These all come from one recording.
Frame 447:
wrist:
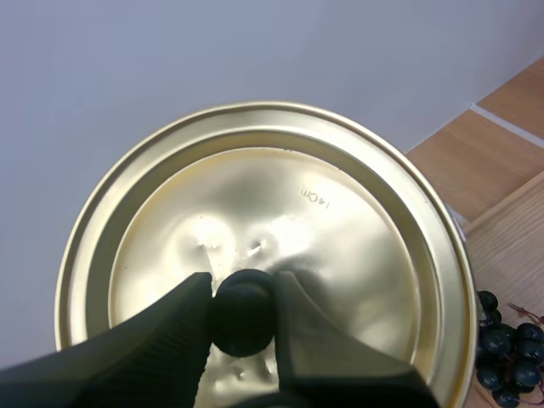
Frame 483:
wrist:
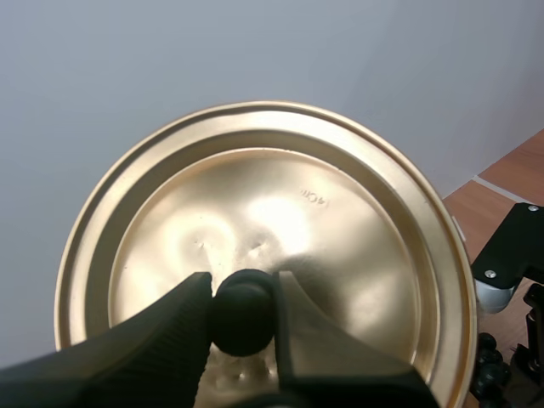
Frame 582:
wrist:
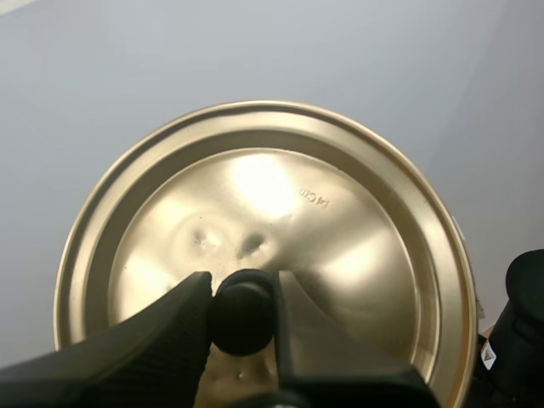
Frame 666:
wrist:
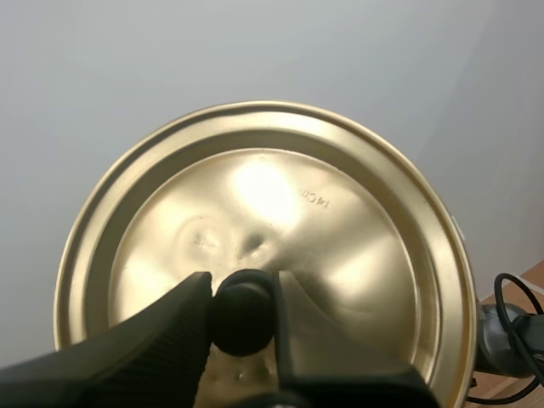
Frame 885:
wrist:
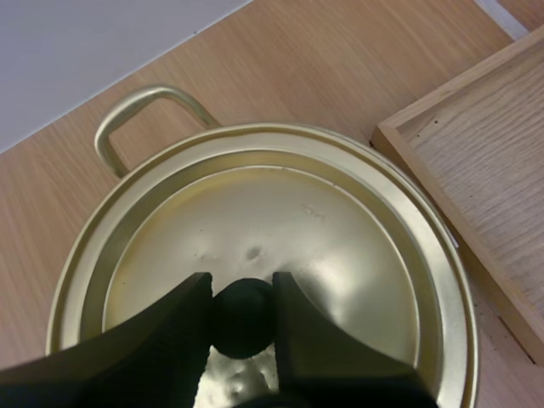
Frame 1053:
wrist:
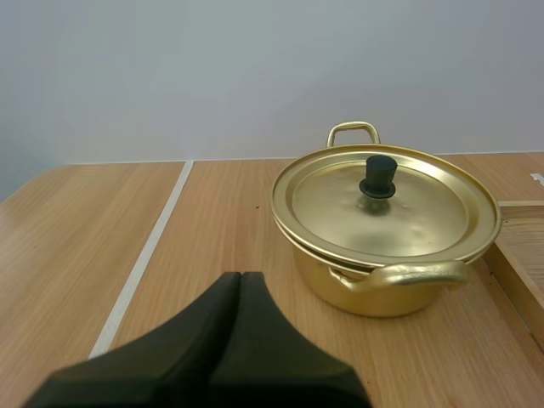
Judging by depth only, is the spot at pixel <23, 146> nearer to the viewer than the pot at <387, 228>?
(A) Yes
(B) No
B

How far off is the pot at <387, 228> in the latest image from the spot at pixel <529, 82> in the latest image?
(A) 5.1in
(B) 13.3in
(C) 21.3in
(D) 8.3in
B

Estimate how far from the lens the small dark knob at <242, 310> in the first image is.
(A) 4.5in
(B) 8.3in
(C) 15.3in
A

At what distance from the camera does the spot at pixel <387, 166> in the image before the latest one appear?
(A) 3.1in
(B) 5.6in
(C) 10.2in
B

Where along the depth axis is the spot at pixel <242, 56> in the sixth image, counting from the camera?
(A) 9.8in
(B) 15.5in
B

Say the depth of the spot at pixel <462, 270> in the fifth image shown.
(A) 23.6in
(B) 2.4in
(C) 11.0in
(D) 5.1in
D

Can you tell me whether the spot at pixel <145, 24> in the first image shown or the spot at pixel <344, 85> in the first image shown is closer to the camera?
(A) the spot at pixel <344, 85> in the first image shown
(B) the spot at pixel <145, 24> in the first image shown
B

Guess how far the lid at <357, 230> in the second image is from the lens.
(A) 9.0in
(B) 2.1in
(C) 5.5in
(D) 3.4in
C

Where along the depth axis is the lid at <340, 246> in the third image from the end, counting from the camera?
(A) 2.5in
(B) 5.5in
B

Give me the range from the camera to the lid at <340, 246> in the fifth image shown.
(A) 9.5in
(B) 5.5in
B

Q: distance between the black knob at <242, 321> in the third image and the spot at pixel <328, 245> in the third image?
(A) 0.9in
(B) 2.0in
B

